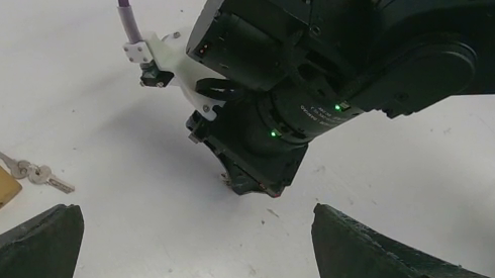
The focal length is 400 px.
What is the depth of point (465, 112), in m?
0.548
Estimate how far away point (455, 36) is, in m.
0.174
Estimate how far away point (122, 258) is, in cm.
37.1
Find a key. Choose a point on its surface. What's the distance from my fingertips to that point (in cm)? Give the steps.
Where the fingertips would meet: at (194, 213), depth ≈ 14.9 cm
Key: at (39, 176), depth ≈ 38.4 cm
Ahead = object depth − fingertip depth = 38.4 − 14.9 = 23.5 cm
Right of the fingertips ≈ -15.0 cm
Down from the fingertips ≈ -0.8 cm
Total distance = √(ahead² + right² + down²) = √(23.5² + (-15.0)² + (-0.8)²) = 27.9 cm
